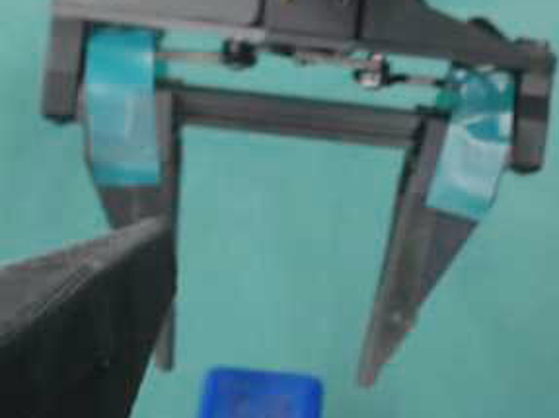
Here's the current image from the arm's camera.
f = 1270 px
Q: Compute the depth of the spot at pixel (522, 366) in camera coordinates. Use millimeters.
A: 476 millimeters
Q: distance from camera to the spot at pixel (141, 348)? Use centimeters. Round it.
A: 15 centimeters
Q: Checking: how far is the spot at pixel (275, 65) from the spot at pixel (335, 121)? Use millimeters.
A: 290 millimeters
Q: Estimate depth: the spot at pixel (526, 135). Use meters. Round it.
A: 0.31 meters
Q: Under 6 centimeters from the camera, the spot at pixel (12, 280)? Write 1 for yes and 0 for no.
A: 0
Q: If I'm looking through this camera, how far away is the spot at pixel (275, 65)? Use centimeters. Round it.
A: 61 centimeters
